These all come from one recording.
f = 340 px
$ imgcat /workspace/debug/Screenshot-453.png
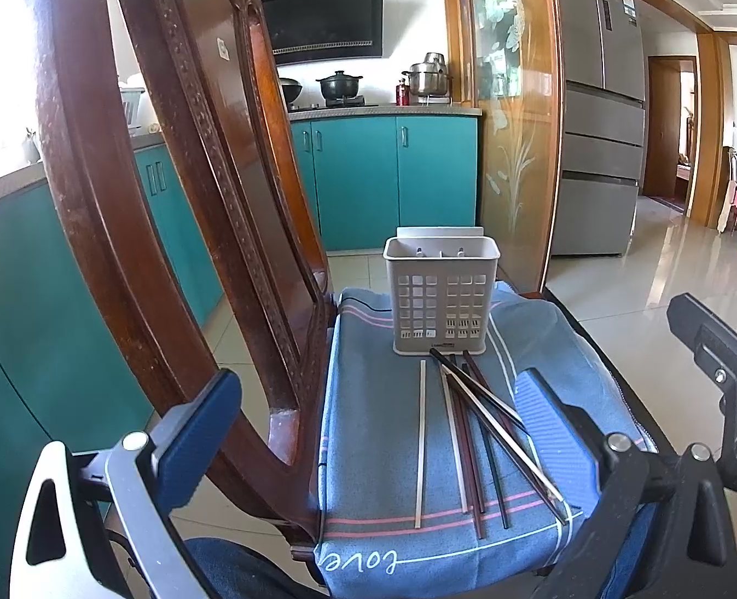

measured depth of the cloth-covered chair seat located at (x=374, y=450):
0.3 m
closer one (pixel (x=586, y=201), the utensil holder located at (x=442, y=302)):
The utensil holder located at (x=442, y=302)
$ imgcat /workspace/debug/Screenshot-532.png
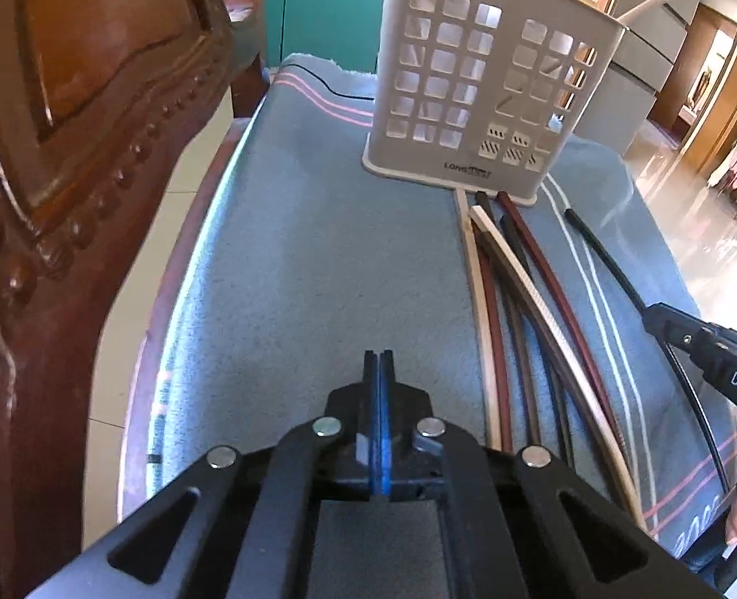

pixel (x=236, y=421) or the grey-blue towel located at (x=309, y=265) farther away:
The grey-blue towel located at (x=309, y=265)
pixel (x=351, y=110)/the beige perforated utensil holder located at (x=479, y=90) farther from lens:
Pixel (x=351, y=110)
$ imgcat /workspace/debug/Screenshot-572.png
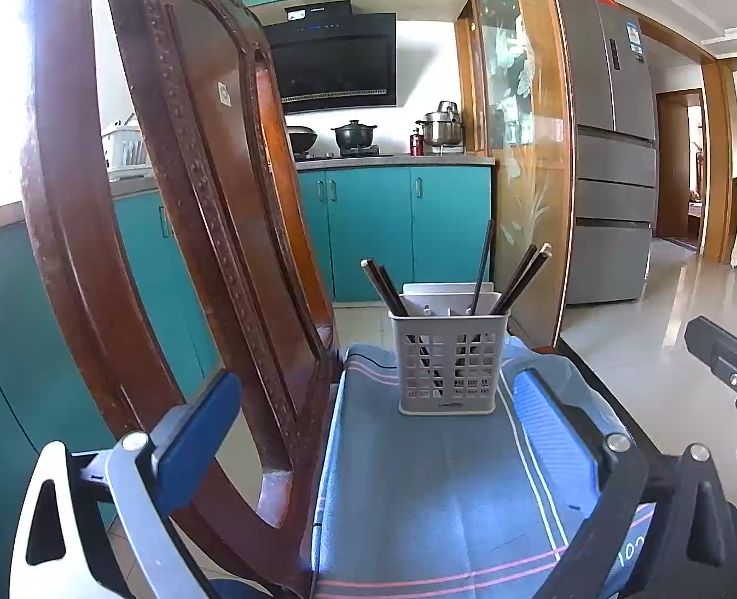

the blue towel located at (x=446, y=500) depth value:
0.3 m
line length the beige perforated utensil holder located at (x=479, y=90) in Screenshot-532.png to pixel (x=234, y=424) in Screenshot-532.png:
0.2 m
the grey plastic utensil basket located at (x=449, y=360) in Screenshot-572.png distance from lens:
0.4 m
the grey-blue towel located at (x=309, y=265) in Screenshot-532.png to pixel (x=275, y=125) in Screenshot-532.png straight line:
0.1 m
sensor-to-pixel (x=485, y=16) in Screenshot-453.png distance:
1.1 m
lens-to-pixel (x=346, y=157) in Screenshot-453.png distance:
1.6 m
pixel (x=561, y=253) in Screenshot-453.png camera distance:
1.7 m
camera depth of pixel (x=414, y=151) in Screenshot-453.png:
1.6 m
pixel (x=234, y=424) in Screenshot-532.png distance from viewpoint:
0.1 m
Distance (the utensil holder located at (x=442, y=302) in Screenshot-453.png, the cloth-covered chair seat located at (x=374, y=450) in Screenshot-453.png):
0.2 m
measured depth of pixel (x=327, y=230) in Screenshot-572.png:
1.7 m
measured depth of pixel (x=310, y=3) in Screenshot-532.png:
0.9 m
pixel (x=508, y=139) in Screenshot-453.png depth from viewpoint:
1.2 m
